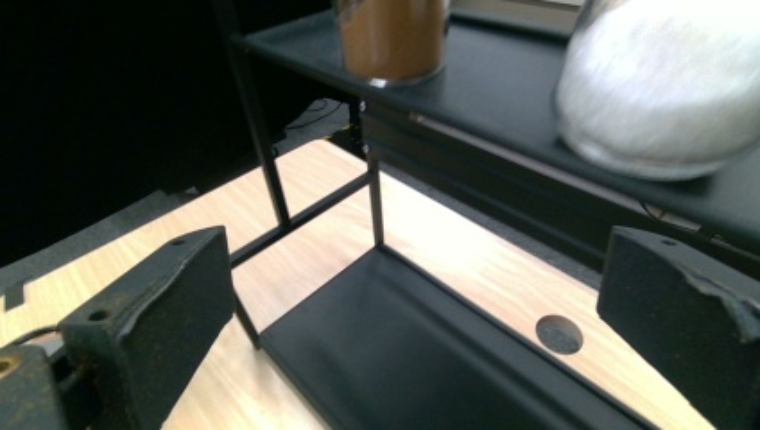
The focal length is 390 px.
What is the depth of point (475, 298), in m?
0.447
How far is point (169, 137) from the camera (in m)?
1.296
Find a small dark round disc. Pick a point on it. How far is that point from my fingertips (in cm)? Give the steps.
Where the fingertips would meet: pixel (410, 237), depth ≈ 11.2 cm
Small dark round disc: pixel (560, 332), depth ≈ 42.2 cm
Ahead = object depth - fingertip depth = 42.2 - 11.2 = 31.0 cm
Right of the fingertips ≈ 18.8 cm
Down from the fingertips ≈ 12.2 cm
Total distance = sqrt(ahead^2 + right^2 + down^2) = sqrt(31.0^2 + 18.8^2 + 12.2^2) = 38.3 cm
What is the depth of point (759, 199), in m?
0.139
